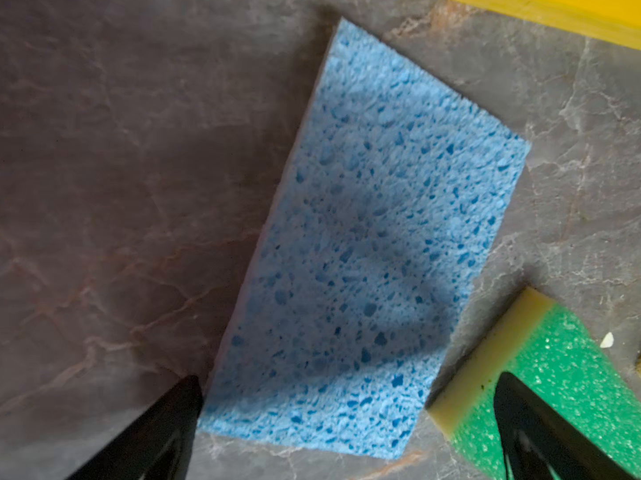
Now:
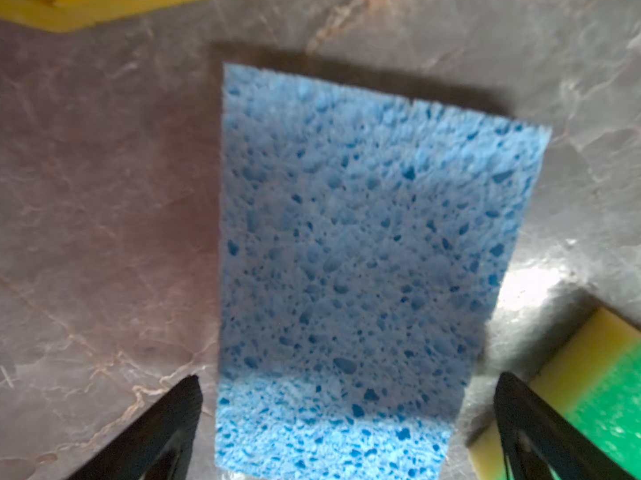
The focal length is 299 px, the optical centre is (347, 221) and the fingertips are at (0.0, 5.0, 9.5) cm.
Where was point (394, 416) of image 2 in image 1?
[394, 361]
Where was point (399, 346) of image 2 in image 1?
[413, 292]
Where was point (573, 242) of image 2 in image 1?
[518, 234]
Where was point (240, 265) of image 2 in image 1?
[302, 193]
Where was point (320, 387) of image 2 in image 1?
[339, 328]
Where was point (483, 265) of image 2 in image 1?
[481, 231]
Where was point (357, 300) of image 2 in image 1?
[391, 245]
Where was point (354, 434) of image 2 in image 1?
[356, 381]
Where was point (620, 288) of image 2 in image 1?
[538, 273]
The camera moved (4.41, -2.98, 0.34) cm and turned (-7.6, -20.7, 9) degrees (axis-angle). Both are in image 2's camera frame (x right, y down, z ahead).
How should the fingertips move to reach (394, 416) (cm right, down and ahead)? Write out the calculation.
Same point in image 1: (394, 361)
Lens distortion: small
Without the rotation = (394, 361) rotated by (7.6, 20.7, -9) degrees = (532, 313)
Disparity in x = 532 - 394 = 138 px
Pixels from centre = 532 - 347 = 185 px
Depth = (focal length * move right - pixels from centre * move ahead) / disparity = (299 * 4.41 - 185 * 0.34) / 138 = (1318.59 - 62.9) / 138 = 1255.69 / 138 = 9.1 cm
Right of the camera: about 1.4 cm
Down from the camera: about 5.6 cm
From the fingertips = (right, down, depth) - fingertips = (1.4, 5.6, 9.1) - (0.0, 5.0, 9.5) = (1.4, 0.6, -0.4) cm
Is that point where the fingertips would close? yes
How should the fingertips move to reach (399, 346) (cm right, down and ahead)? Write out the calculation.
Same point in image 1: (413, 292)
Lens distortion: small
Without the rotation = (413, 292) rotated by (7.6, 20.7, -9) degrees = (548, 237)
Disparity in x = 548 - 399 = 149 px
Pixels from centre = 548 - 347 = 201 px
Depth = (focal length * move right - pixels from centre * move ahead) / disparity = (299 * 4.41 - 201 * 0.34) / 149 = (1318.59 - 68.34) / 149 = 1250.25 / 149 = 8.4 cm
Right of the camera: about 1.4 cm
Down from the camera: about 3.3 cm
From the fingertips = (right, down, depth) - fingertips = (1.4, 3.3, 8.4) - (0.0, 5.0, 9.5) = (1.4, -1.7, -1.1) cm
Is that point where the fingertips would close? no
